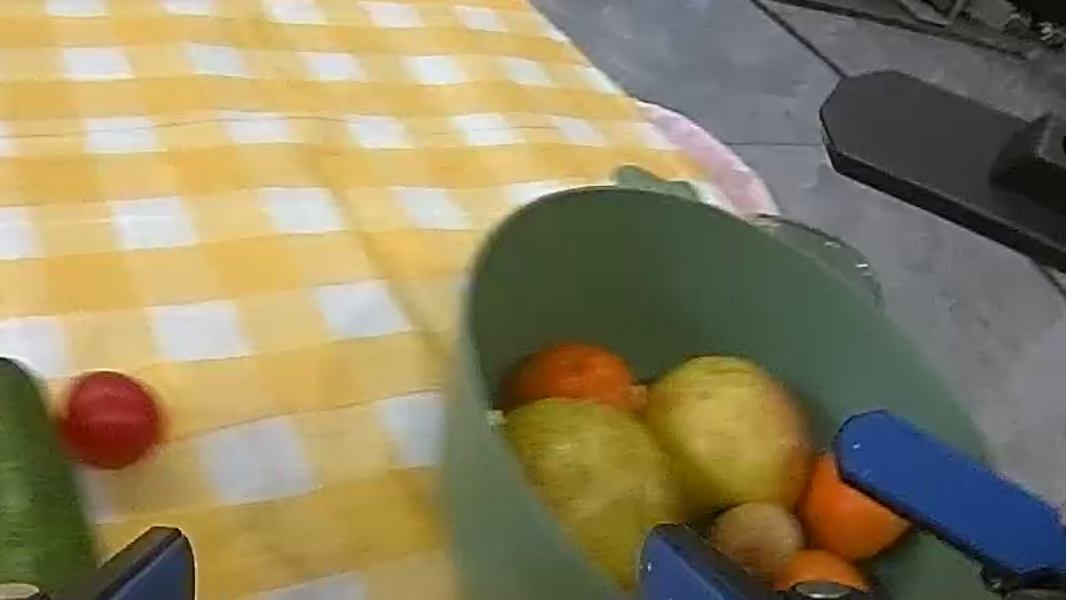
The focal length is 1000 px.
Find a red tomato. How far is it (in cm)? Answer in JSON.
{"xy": [111, 418], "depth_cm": 26.1}
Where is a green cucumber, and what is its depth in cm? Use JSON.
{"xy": [22, 521], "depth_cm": 21.1}
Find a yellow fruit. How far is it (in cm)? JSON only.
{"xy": [734, 437], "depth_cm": 29.4}
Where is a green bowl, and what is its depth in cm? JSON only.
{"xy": [660, 279], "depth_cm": 33.7}
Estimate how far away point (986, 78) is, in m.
2.673
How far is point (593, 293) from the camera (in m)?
0.327
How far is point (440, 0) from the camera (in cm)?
57.4
